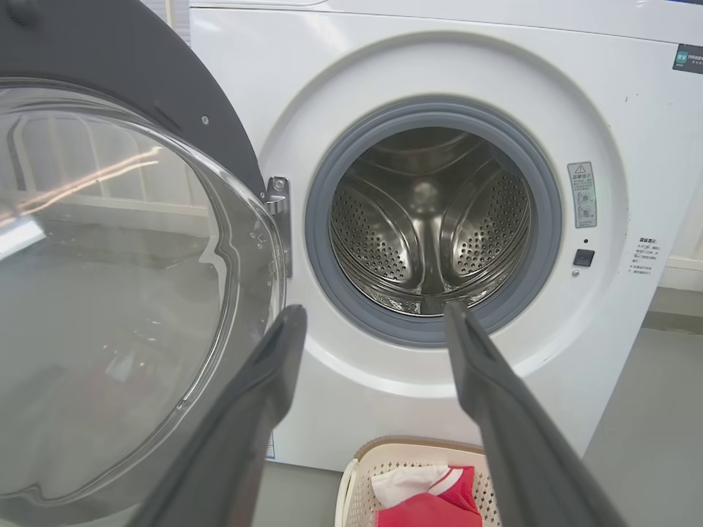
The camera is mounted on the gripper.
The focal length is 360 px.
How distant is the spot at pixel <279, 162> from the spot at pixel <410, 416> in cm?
42.8 cm
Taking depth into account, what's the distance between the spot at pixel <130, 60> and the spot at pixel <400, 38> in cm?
26.0 cm
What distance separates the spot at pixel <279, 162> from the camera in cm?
46.3 cm
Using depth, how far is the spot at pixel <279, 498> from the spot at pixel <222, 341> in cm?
39.7 cm
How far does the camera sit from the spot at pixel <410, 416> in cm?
56.1 cm
